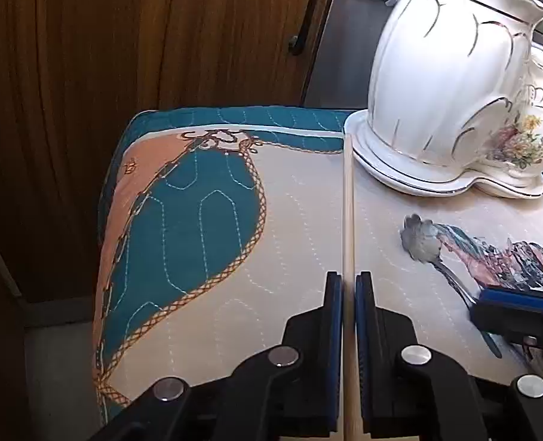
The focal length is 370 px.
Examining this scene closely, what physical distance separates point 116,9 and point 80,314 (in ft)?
1.682

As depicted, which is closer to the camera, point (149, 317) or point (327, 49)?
point (149, 317)

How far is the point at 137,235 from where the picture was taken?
17.5cm

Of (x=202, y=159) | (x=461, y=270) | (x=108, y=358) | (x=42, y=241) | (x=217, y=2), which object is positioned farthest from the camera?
(x=42, y=241)

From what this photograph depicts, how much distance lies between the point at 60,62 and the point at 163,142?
21.6 cm

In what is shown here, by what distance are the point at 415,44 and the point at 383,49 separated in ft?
0.091

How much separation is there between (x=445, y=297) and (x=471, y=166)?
112 millimetres

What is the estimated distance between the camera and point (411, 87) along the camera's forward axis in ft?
0.594

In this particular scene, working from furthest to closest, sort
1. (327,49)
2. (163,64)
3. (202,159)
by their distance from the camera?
1. (327,49)
2. (163,64)
3. (202,159)

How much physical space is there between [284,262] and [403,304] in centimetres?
6.3

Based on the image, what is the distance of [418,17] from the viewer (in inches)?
6.40

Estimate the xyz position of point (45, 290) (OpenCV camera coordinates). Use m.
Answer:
(-0.386, 0.120, 0.526)

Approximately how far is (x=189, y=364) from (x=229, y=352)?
1.7 centimetres

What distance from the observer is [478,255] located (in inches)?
8.02

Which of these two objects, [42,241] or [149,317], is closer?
[149,317]

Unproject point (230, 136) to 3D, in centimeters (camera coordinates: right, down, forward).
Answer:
(-2.8, -5.5, 24.1)

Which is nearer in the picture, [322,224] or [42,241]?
[322,224]

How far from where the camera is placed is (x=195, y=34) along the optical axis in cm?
35.8

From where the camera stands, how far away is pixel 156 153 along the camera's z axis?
223mm

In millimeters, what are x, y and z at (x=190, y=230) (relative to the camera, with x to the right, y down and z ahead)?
(-41, 5, 181)

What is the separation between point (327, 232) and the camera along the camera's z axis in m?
0.199

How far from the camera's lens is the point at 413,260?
19.4 cm

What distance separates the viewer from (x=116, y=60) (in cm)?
34.6
